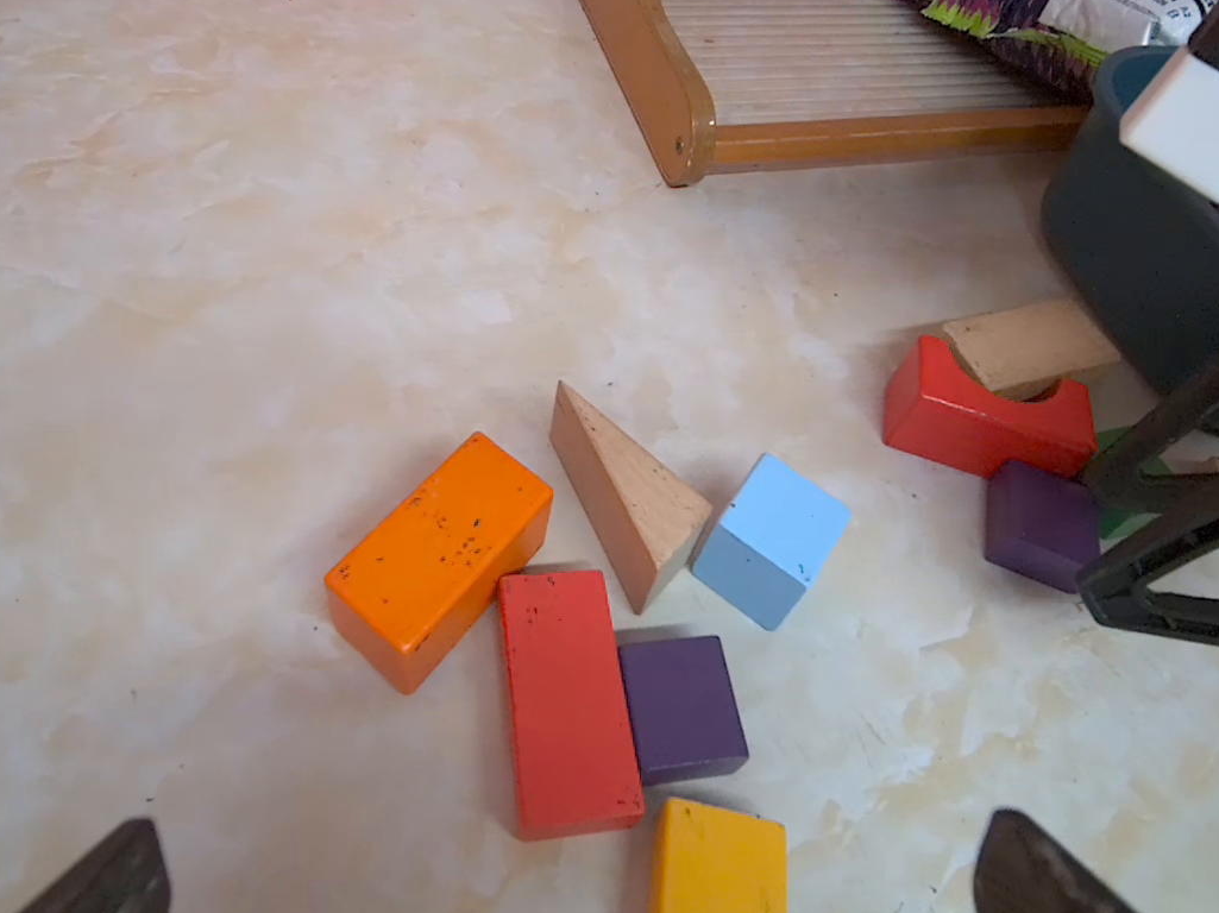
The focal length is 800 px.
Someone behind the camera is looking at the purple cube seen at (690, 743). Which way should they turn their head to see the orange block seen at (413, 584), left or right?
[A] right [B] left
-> B
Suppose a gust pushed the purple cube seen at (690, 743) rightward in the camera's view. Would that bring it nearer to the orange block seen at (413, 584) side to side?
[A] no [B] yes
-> A
